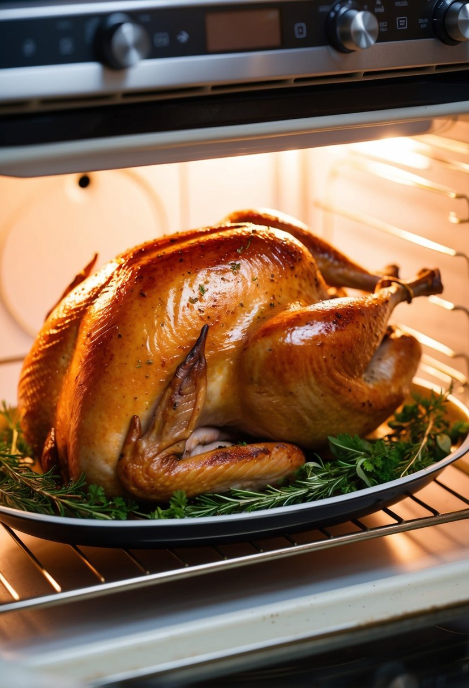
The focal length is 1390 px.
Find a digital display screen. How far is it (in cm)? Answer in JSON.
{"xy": [242, 29], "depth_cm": 112.7}
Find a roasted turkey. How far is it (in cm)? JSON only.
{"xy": [214, 358], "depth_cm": 128.9}
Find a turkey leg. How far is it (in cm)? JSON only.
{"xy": [330, 365], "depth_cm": 130.3}
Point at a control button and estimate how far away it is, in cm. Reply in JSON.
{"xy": [122, 42], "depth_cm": 107.4}
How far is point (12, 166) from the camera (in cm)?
112.2
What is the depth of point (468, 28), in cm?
118.6
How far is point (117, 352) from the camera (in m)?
1.255
